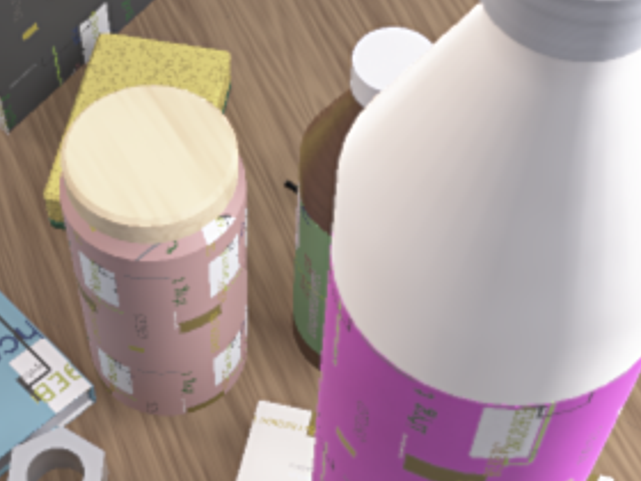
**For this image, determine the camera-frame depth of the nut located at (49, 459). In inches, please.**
23 inches

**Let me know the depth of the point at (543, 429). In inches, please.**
10 inches

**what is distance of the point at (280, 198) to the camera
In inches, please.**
27 inches

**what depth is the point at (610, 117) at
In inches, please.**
9 inches

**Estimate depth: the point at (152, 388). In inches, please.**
23 inches

